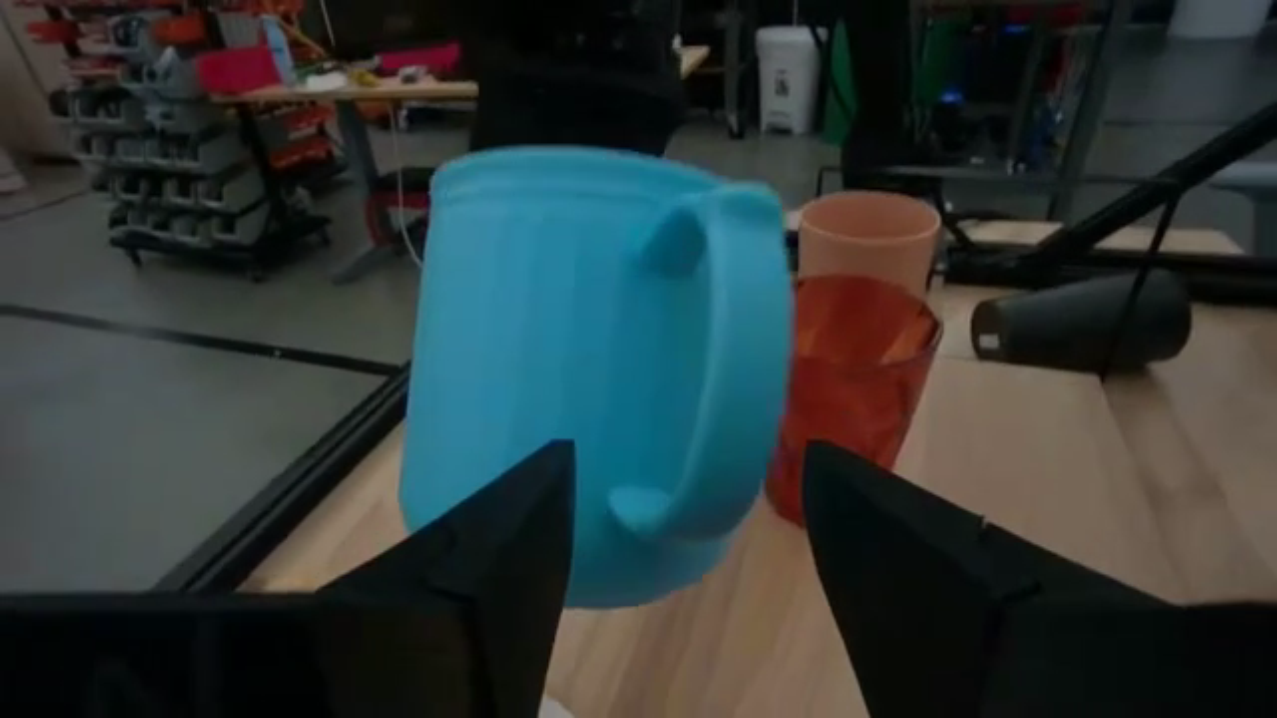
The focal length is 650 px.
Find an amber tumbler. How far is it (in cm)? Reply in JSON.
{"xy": [866, 328], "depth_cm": 33.7}
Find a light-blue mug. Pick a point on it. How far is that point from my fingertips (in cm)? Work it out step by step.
Where the fingertips would meet: at (702, 478), depth ≈ 11.0 cm
Light-blue mug: at (605, 320), depth ≈ 11.7 cm
Ahead = object depth - fingertip depth = 11.7 - 11.0 = 0.7 cm
Right of the fingertips ≈ -1.7 cm
Down from the fingertips ≈ -2.7 cm
Straight-line distance = √(ahead² + right² + down²) = √(0.7² + (-1.7)² + (-2.7)²) = 3.3 cm
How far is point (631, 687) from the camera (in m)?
0.32
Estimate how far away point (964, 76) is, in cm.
321.2
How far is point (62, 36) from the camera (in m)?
2.74
